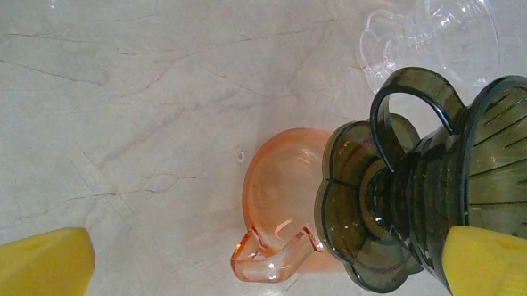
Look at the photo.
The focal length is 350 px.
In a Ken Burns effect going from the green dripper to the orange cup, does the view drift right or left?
left

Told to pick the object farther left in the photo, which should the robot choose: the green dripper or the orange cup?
the orange cup

